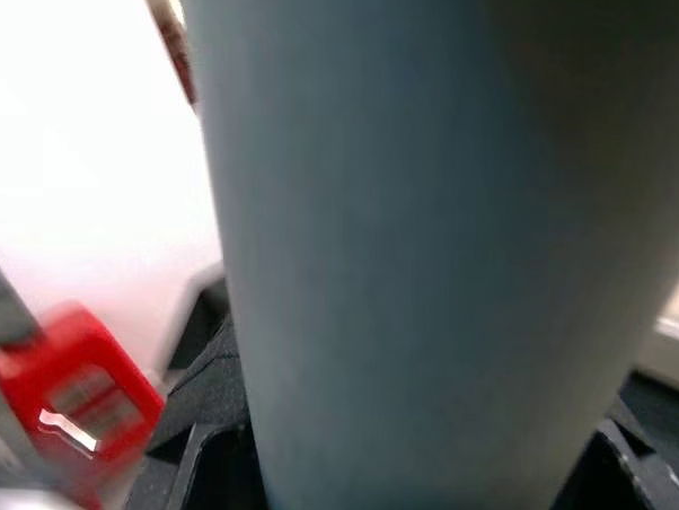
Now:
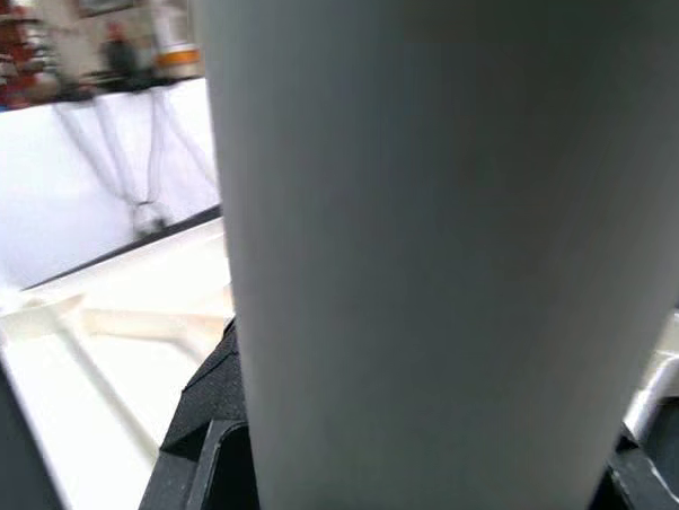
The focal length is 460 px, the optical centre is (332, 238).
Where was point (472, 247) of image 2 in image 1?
out of view
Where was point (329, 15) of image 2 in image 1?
out of view
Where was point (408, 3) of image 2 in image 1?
out of view
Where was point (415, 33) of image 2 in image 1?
out of view
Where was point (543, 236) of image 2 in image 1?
out of view
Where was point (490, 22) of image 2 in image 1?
out of view
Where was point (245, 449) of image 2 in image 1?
on the gripper
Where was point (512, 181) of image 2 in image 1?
out of view
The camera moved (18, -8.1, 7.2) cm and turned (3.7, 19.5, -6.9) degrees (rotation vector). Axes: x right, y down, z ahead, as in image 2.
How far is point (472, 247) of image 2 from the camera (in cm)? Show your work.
Match in image 1: out of view, so can't triangulate
Depth by eye ≈ 4.6 cm
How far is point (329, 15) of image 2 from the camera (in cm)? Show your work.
Match in image 1: out of view, so can't triangulate
Depth by eye ≈ 4.1 cm
